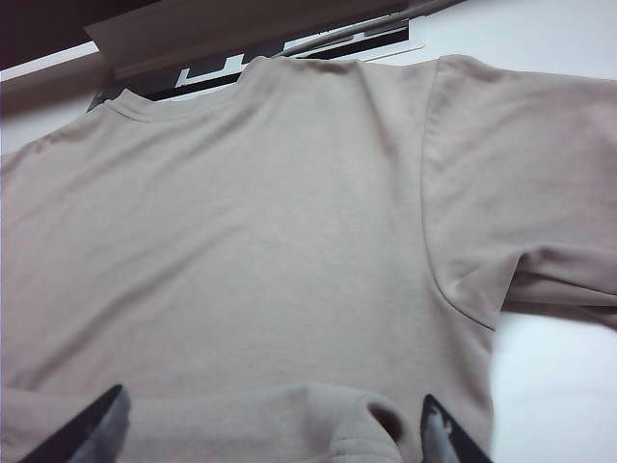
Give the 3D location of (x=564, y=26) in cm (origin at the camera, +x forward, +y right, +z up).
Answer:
(32.5, 18.6, 15.1)

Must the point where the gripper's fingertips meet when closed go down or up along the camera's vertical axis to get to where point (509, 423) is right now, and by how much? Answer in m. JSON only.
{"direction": "down", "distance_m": 0.051}

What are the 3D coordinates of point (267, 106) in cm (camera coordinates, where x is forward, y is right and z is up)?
(39.3, -4.2, 11.0)

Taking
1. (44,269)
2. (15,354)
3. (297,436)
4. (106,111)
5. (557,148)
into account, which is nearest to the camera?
(297,436)

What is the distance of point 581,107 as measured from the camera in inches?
11.03

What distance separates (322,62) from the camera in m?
0.390

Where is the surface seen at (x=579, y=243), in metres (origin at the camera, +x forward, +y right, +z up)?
(0.233, 0.141, -0.007)

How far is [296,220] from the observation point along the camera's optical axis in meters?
0.311

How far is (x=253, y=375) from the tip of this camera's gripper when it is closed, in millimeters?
172

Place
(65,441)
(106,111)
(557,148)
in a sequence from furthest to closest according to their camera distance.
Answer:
(106,111)
(557,148)
(65,441)

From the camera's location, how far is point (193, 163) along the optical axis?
38.8 centimetres

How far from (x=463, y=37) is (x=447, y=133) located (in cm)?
11.5

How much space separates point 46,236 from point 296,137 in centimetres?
24.8

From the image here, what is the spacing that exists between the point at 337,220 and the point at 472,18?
0.217 m

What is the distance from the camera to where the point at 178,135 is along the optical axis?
0.415m

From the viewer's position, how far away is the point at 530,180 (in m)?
0.265

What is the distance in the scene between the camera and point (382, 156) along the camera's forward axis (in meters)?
0.309

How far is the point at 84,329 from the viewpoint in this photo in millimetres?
323

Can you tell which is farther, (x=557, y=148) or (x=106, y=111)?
(x=106, y=111)

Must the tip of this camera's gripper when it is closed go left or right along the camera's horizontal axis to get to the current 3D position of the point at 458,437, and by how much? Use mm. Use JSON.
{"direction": "right", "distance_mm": 36}

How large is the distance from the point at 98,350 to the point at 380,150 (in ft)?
0.797

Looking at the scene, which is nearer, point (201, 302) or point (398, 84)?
point (201, 302)

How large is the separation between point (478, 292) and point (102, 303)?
0.876 ft

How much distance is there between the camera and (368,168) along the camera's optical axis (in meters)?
0.310

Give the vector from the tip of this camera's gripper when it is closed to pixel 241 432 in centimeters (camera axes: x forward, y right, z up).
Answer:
(13.9, -3.0, -7.1)

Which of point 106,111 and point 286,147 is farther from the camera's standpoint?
point 106,111

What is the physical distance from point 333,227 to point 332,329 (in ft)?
0.237
